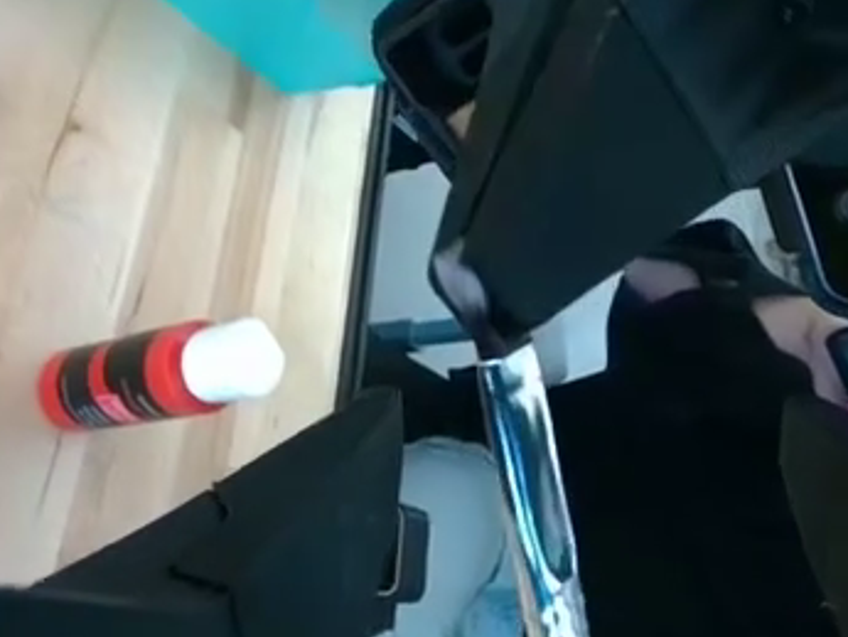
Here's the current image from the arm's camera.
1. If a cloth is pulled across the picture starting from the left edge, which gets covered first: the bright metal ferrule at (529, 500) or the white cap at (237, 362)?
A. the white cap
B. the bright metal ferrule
A. the white cap
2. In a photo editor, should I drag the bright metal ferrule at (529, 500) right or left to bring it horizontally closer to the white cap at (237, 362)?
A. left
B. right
A. left
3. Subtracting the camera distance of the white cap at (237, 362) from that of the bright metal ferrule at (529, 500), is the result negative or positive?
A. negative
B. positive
A. negative
